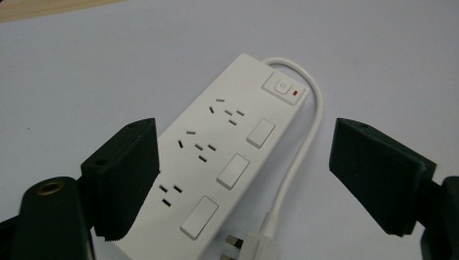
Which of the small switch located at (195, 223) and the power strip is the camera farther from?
the power strip

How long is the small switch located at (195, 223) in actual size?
2.9 cm

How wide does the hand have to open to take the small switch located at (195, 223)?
1.3 cm

